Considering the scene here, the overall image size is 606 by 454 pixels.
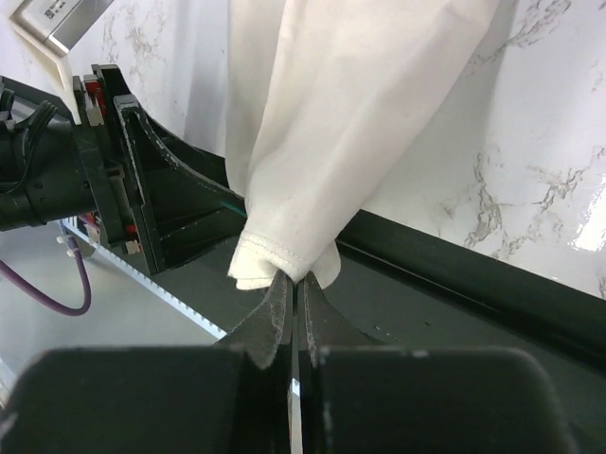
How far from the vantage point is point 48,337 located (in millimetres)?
546

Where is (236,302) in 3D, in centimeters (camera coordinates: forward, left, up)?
(31.6, 5.6, -6.4)

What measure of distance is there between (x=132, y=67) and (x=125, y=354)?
389 millimetres

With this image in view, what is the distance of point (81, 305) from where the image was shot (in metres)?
0.475

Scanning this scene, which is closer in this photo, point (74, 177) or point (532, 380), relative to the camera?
point (532, 380)

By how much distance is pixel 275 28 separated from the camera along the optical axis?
250 mm

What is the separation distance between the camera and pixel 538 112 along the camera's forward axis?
0.605ft

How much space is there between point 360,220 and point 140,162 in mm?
139

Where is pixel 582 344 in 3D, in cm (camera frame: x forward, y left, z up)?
(18.9, -14.6, -6.1)

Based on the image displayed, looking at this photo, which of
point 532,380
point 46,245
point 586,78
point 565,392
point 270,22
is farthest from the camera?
point 46,245

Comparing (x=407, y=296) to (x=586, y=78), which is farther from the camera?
(x=407, y=296)

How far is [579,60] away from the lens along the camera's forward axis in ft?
0.566

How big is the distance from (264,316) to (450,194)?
0.515 feet

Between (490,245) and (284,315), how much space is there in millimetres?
156

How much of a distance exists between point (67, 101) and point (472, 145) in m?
0.215

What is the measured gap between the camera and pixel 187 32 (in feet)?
1.006

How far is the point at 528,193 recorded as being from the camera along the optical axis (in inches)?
7.56

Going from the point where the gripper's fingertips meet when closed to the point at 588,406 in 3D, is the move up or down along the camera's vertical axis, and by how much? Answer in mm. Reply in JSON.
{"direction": "down", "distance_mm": 72}

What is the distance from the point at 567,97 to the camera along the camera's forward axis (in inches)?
6.96

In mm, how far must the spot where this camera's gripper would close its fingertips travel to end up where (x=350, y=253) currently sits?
113

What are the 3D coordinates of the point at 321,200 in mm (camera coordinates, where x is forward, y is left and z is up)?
(147, -8, 11)

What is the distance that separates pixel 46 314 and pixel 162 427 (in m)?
0.636

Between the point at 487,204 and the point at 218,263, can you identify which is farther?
the point at 218,263

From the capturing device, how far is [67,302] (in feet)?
1.625

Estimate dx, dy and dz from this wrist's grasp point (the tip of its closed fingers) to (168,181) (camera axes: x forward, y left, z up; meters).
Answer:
(0.063, 0.074, 0.048)

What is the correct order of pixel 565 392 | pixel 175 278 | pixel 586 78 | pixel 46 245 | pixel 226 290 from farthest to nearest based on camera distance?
1. pixel 46 245
2. pixel 175 278
3. pixel 226 290
4. pixel 565 392
5. pixel 586 78

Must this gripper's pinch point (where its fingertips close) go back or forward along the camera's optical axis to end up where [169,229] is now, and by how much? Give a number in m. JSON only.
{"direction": "forward", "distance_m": 0.073}
